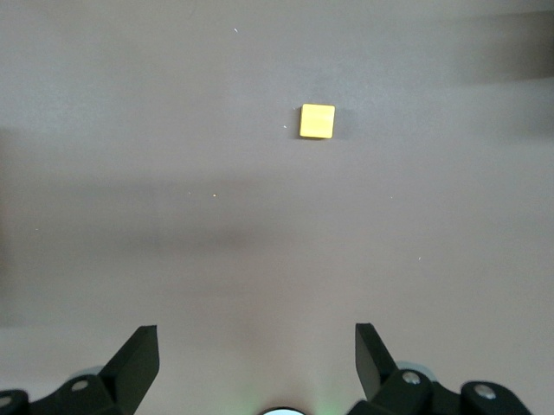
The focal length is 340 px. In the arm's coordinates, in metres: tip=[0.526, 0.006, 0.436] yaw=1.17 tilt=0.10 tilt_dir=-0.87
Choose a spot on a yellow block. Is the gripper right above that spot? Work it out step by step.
Yellow block: pixel (318, 117)
Going straight down, the gripper lands at: (282, 191)
Offset right in the image ≈ 0.059 m
Offset up in the image ≈ 0.124 m
Image right, in the arm's axes = (cos(yaw), sin(yaw)) = (cos(1.17), sin(1.17)) = (0.390, 0.921)
Image up, in the arm's axes = (-sin(yaw), cos(yaw)) = (-0.921, 0.390)
Move = offset right * image right + offset up * image up = 0.059 * (0.390, 0.921) + 0.124 * (-0.921, 0.390) = (-0.091, 0.103) m
New position = tip + move = (0.526, 0.006) + (-0.091, 0.103) = (0.435, 0.109) m
Length of the move = sqrt((-0.091)^2 + 0.103^2) = 0.137 m
Lined up (within 0.02 m)? 0.137 >= 0.02, so no
